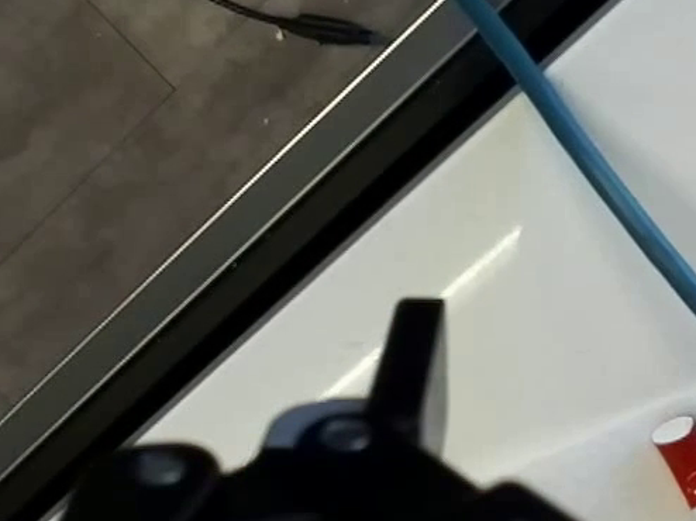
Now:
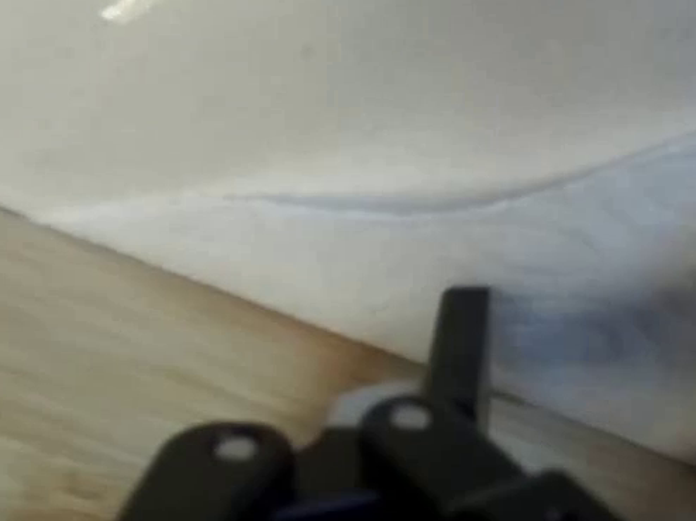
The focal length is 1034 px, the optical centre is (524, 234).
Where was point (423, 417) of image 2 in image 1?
on the gripper
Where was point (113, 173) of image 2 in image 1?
hidden
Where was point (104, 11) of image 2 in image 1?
hidden
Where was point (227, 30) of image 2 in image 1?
hidden
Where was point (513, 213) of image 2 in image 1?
hidden
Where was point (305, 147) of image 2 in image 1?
hidden
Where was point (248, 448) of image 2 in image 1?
on the gripper
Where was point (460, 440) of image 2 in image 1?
on the gripper
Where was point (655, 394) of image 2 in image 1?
out of view
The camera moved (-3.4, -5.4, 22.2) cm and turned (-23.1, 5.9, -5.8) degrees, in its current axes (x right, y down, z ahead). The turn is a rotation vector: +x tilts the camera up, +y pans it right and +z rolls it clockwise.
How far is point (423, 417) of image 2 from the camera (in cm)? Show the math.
In image 1: it moves with the camera, so can't triangulate
Depth ≈ 11.9 cm
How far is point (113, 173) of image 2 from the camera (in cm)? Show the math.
In image 1: hidden, so can't triangulate
Depth ≈ 15.6 cm
